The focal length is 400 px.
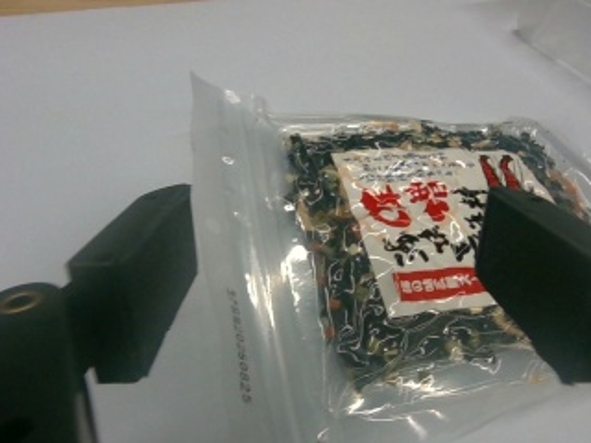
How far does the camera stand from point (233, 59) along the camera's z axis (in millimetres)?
283

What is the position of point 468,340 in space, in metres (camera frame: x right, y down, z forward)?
(0.070, 0.048, 0.159)

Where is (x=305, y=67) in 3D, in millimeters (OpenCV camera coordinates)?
(8, -113, 293)

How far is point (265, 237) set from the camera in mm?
194

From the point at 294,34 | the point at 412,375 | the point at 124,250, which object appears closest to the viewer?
the point at 124,250

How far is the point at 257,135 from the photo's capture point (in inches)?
9.39

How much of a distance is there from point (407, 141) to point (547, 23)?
0.815 feet

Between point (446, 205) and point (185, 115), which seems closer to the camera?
point (446, 205)

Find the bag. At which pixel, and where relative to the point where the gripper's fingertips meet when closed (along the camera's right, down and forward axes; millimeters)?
(399, 248), offset (38, 16, 69)

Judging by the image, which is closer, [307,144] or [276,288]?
[276,288]

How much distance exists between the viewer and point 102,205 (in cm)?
19.0

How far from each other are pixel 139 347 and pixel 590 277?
8.3 cm

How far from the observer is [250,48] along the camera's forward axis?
0.296 metres

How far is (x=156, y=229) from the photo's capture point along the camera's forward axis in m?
0.083

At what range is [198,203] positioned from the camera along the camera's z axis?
0.200 m

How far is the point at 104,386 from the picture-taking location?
143 millimetres

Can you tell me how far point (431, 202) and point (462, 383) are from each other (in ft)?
0.275

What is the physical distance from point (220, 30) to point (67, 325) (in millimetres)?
290
